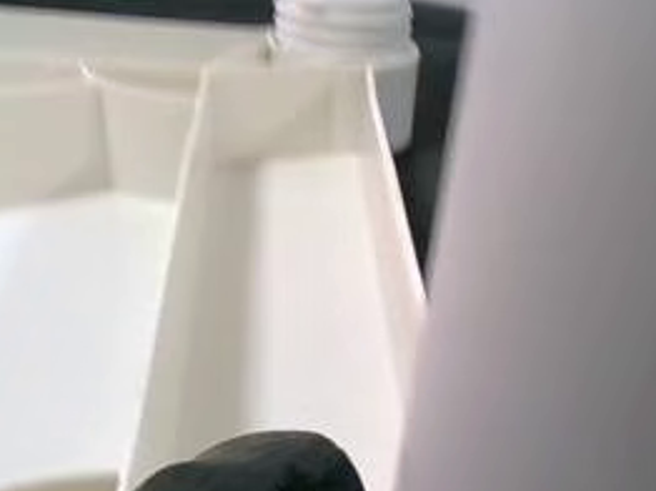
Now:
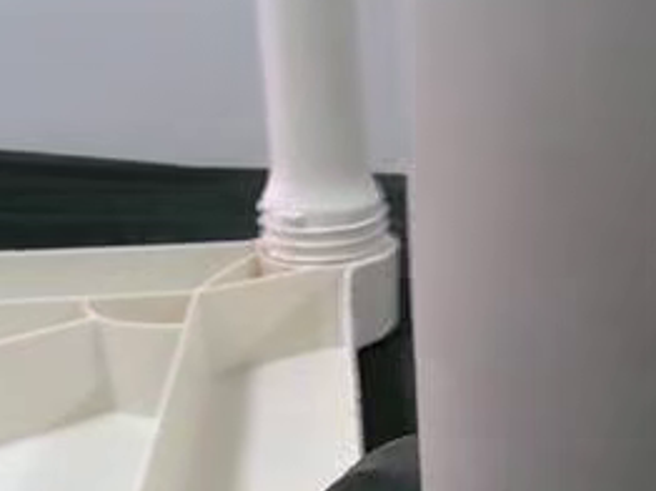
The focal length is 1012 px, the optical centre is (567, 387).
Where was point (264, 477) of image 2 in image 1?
[280, 281]
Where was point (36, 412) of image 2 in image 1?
[27, 180]
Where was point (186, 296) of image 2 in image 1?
[195, 74]
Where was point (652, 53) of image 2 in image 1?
out of view
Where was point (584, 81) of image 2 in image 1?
out of view
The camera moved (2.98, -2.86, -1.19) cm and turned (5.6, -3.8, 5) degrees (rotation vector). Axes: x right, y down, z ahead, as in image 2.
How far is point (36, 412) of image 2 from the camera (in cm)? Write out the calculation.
Match in image 1: (27, 180)
Lens distortion: small
Without the rotation = (27, 180) rotated by (-5.6, 3.8, -5) degrees = (106, 329)
Parallax in y = 329 - 412 = -83 px
Pixels from centre = 329 - 387 = -58 px
Depth = (focal length · move down - pixels from centre · move ahead) / parallax = (1012 · (-2.86) - (-58) · (-1.19)) / (-83) = (-2894.32 - 69.02) / (-83) = -2963.34 / (-83) = 35.7 cm
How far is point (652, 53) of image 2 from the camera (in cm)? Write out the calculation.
Match in image 1: out of view, so can't triangulate
Estimated depth ≈ 4.4 cm
